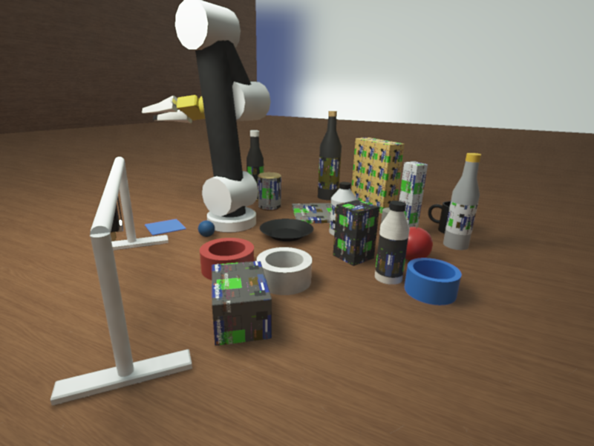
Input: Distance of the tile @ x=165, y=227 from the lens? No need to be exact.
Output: The z-distance from the camera to the tile @ x=165, y=227 is 95 cm.
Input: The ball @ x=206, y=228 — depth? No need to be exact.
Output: From the viewpoint of this photo, the ball @ x=206, y=228 is 87 cm away.
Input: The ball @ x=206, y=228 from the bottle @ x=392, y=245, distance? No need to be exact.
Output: From the ball @ x=206, y=228 to the bottle @ x=392, y=245 it is 46 cm.
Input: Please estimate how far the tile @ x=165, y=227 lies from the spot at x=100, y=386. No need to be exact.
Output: Straight-line distance, the tile @ x=165, y=227 to the spot at x=100, y=386: 57 cm.
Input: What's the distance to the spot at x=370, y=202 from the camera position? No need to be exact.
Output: From the viewpoint of this photo, the spot at x=370, y=202 is 114 cm away.
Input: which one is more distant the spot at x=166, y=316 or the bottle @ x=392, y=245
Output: Comparing how far the spot at x=166, y=316 and the bottle @ x=392, y=245 are from the camera, the farther is the bottle @ x=392, y=245.
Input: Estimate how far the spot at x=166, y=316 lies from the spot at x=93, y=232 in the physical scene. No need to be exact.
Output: The distance from the spot at x=93, y=232 to the spot at x=166, y=316 is 25 cm.
